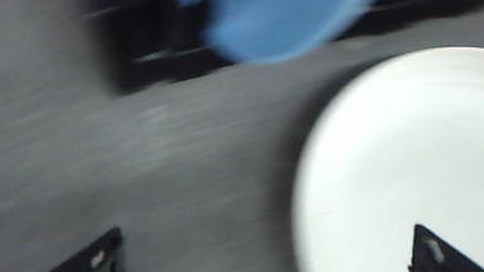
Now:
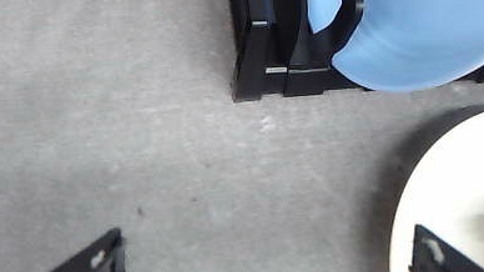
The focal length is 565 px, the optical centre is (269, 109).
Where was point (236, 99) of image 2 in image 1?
[118, 94]
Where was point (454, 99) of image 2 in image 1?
[351, 54]
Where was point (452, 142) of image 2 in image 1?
[350, 102]
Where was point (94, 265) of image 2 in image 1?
on the gripper
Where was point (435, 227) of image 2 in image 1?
[347, 191]
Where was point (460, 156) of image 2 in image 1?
[362, 114]
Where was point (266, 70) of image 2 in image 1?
[143, 58]
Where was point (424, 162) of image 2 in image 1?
[324, 128]
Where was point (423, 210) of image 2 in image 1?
[331, 176]
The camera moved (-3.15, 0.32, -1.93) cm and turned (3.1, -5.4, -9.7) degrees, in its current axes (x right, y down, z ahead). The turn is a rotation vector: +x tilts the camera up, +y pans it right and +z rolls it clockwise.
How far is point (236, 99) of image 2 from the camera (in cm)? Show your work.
Match in image 1: (118, 94)
Lens distortion: small
Without the rotation = (118, 94) rotated by (-3.1, 5.4, 9.7) degrees = (176, 104)
Shift in x = 176 − 236 = -60 px
Pixels from centre = 176 − 269 = -93 px
Depth = (focal length × move right − pixels from centre × move ahead) / shift = (565 × (-3.15) − (-93) × (-1.93)) / (-60) = (-1779.75 − 179.49) / (-60) = -1959.24 / (-60) = 32.7 cm
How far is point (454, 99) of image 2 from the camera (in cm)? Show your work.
Match in image 1: (351, 54)
Lens distortion: small
Without the rotation = (351, 54) rotated by (-3.1, 5.4, 9.7) degrees = (411, 103)
Shift in x = 411 − 454 = -43 px
Pixels from centre = 411 − 269 = 142 px
Depth = (focal length × move right − pixels from centre × move ahead) / shift = (565 × (-3.15) − 142 × (-1.93)) / (-43) = (-1779.75 − (-274.06)) / (-43) = -1505.69 / (-43) = 35.0 cm
